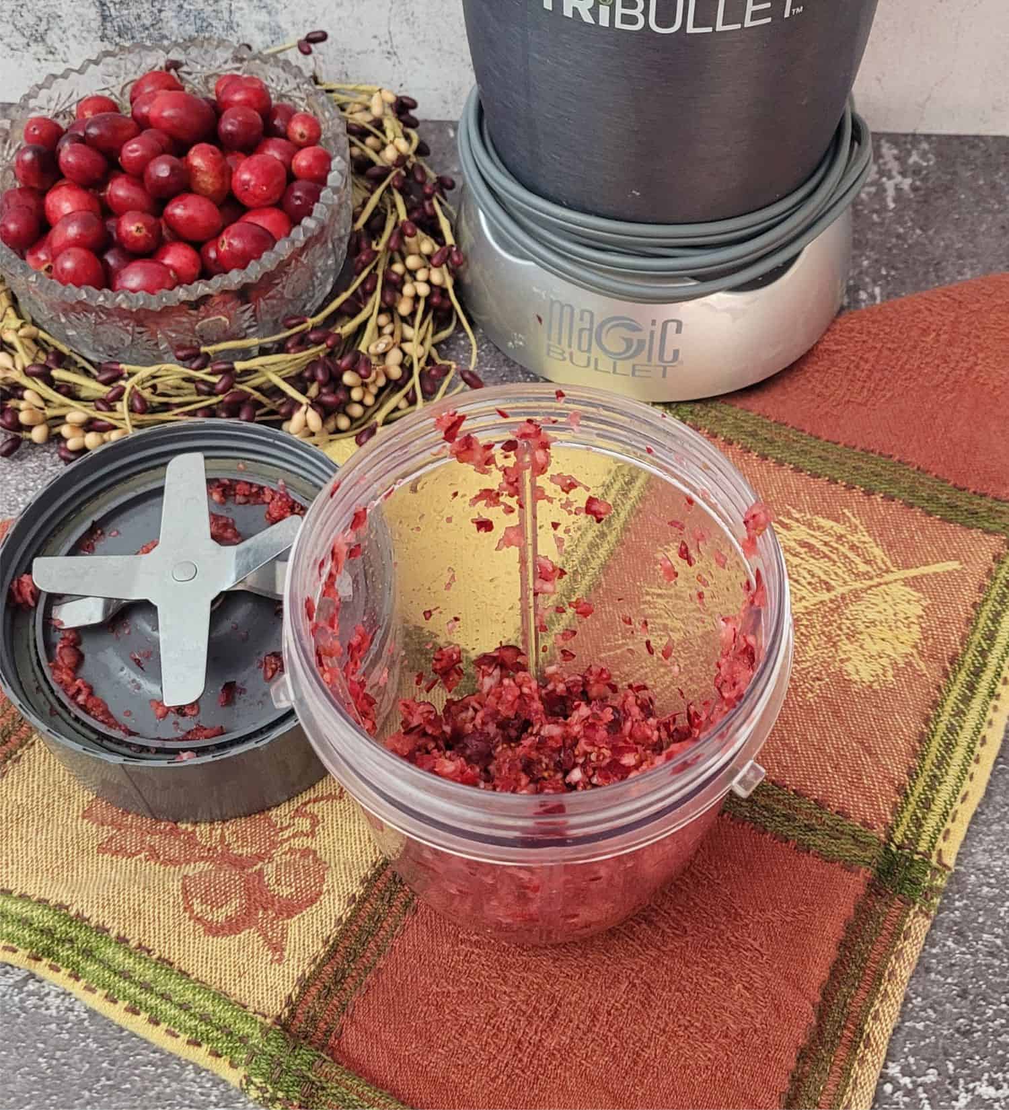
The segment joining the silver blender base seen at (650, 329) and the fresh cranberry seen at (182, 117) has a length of 16 cm.
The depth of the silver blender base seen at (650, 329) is 53 cm.
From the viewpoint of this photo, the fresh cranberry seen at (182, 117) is 54 cm away.
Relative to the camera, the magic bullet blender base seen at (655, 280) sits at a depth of 52 cm.
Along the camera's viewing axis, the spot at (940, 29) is 60 cm out.
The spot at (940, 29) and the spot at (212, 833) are 36 cm apart.
